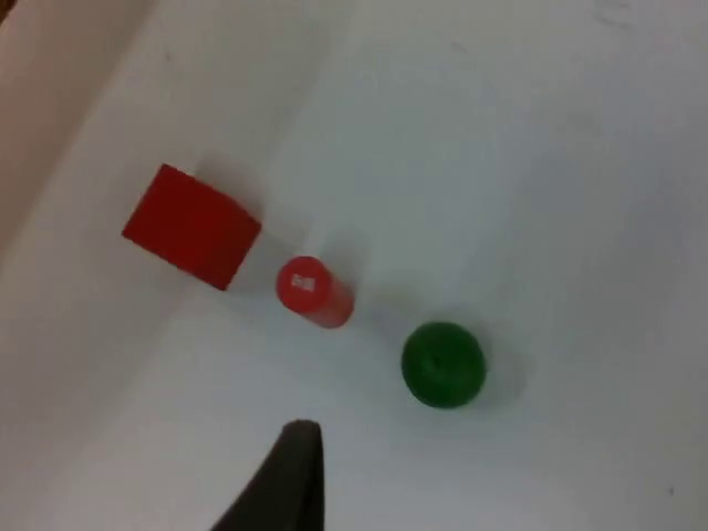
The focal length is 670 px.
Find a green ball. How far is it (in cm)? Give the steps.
Pixel: (444, 364)
Edge pixels: (444, 322), (444, 407)
Apparent span = 407 - 322 = 85 px
Actual span ≈ 4.3 cm
Depth = focal length * actual span / apparent span = 670 * 4.3 / 85 = 33.9 cm
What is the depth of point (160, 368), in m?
0.402
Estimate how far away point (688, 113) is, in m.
0.375
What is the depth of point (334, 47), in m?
0.428
